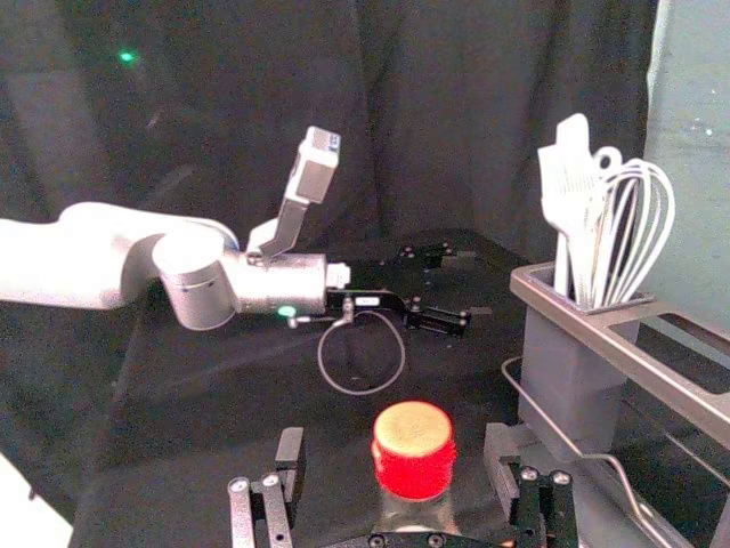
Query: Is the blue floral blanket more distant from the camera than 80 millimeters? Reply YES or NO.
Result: I can't see the blue floral blanket here.
Query: Give the 3D distance separating the red cap seen at [413, 451] and the point at [291, 335].
Result: I'd say 413 millimeters.
